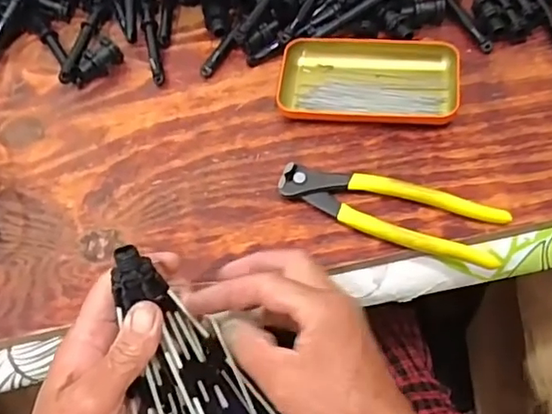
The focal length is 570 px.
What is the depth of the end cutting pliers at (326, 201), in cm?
41.2
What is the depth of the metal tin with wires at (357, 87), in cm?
46.4
